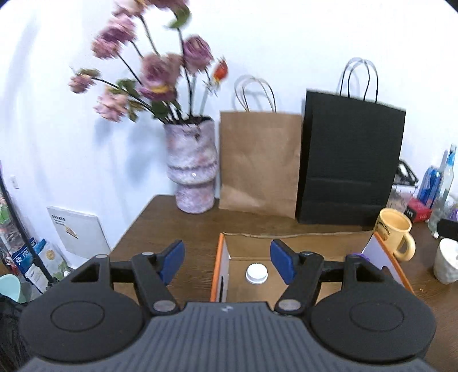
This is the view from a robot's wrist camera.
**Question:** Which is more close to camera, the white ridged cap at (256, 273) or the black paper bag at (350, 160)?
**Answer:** the white ridged cap

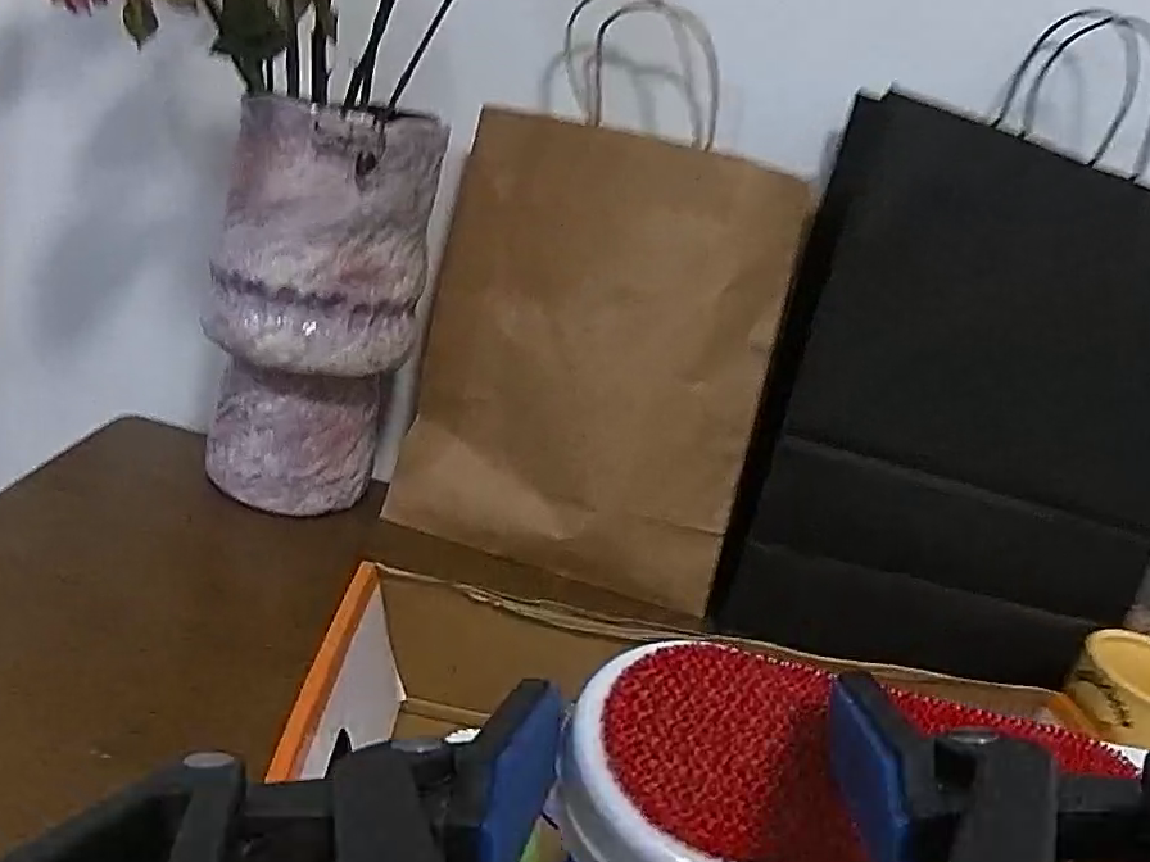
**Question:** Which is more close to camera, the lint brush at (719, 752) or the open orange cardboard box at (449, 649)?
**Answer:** the lint brush

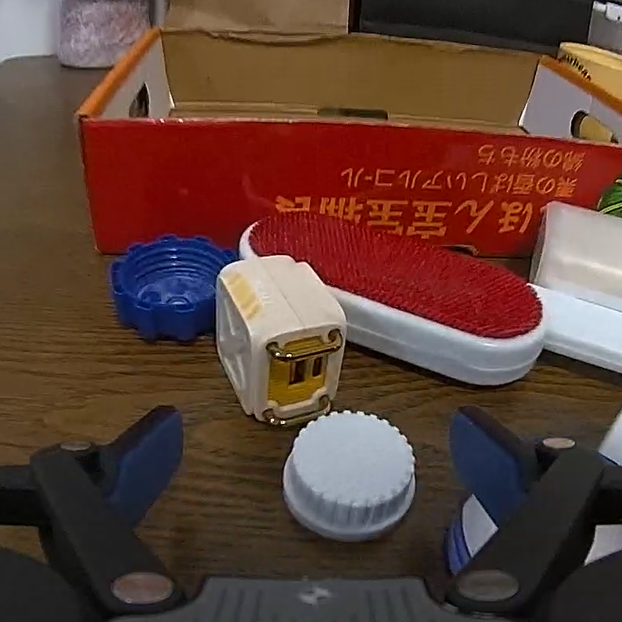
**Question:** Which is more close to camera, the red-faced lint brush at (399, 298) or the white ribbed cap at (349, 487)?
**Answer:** the white ribbed cap

